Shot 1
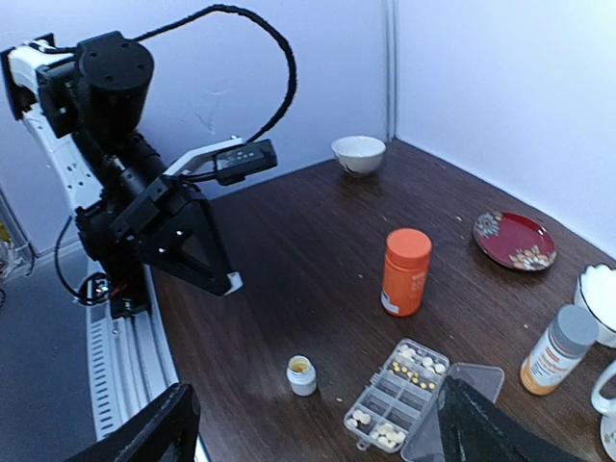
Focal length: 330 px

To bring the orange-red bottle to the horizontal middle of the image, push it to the left.
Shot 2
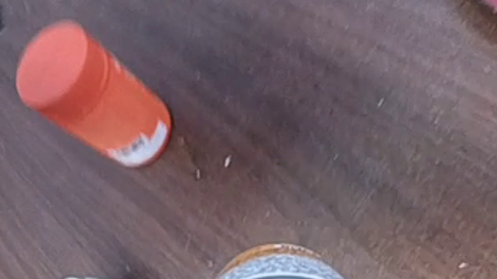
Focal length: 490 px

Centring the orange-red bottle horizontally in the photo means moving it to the right.
